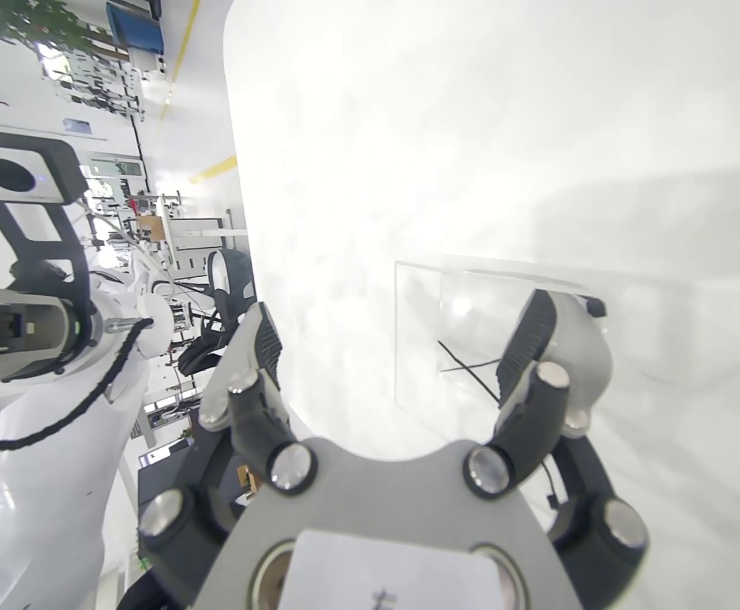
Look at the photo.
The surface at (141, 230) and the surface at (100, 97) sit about three hundred eighty-one centimetres from each other.
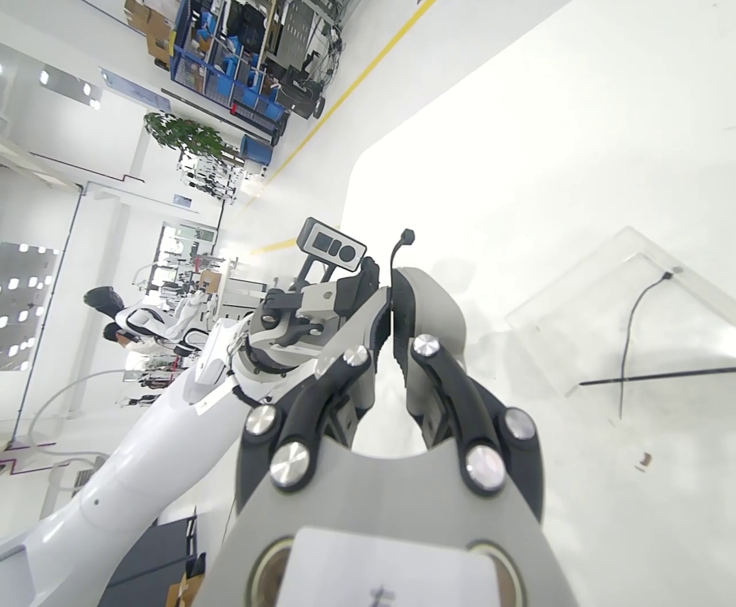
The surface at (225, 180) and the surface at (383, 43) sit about four hundred thirty-nine centimetres from each other.
